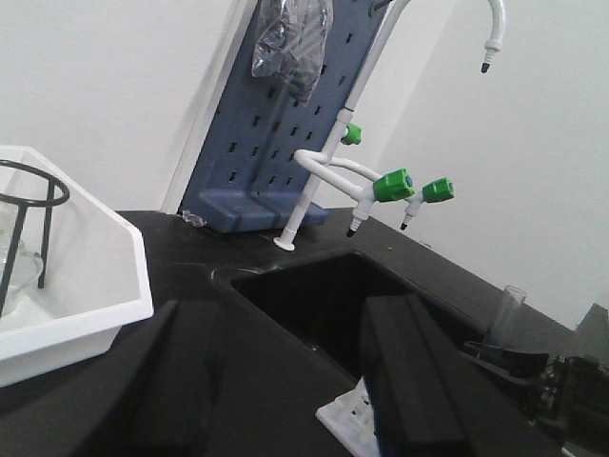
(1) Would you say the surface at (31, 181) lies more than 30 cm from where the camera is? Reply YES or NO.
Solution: YES
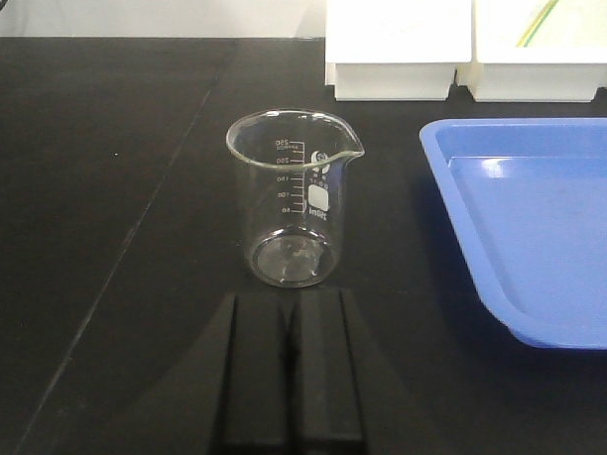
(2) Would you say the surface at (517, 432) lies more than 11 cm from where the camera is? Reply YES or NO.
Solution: YES
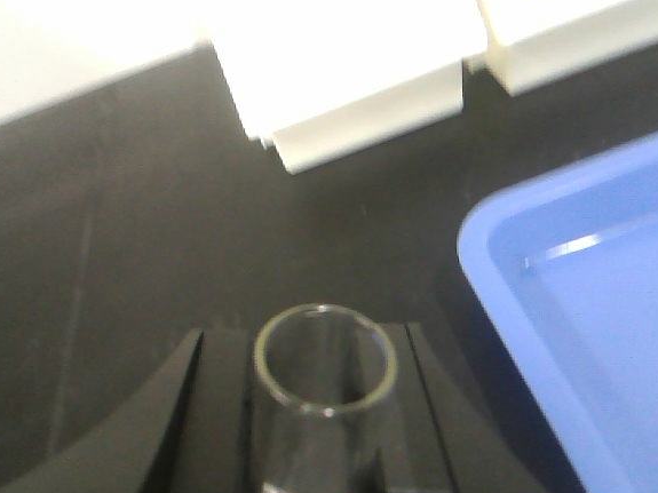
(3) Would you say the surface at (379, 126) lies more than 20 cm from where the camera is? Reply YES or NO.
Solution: YES
